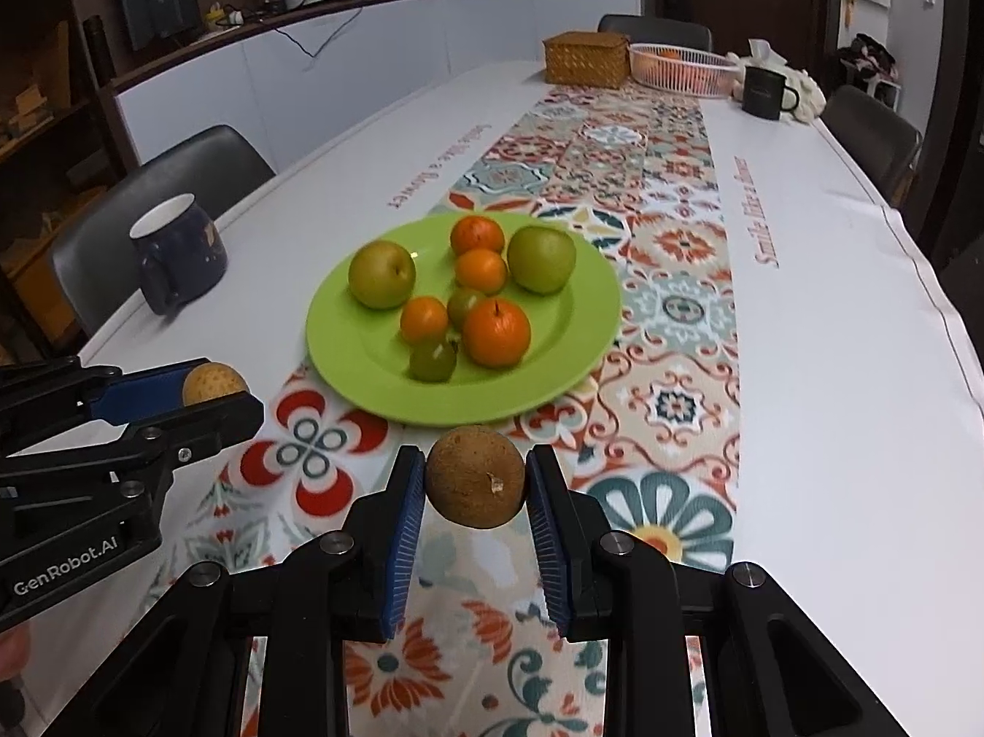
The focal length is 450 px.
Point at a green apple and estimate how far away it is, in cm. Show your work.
Position in the image: (381, 275)
Edge pixels: (381, 240), (381, 309)
Span in pixels = 309 - 240 = 69 px
True span ≈ 4.8 cm
Depth = focal length × true span / span in pixels = 450 × 4.8 / 69 = 31.3 cm
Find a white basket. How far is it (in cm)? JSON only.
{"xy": [685, 71], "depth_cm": 69.8}
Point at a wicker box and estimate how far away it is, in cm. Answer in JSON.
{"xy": [579, 57], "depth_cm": 75.2}
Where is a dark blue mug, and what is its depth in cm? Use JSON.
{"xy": [178, 245], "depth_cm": 34.0}
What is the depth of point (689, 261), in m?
0.34
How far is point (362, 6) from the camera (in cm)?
120.1
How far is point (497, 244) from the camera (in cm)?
33.2
